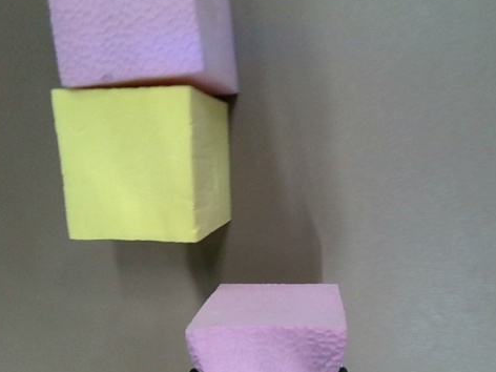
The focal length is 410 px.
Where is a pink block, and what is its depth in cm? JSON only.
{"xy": [128, 34], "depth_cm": 15.6}
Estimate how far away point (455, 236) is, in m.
0.22
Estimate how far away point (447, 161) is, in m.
0.21
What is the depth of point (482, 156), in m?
0.21
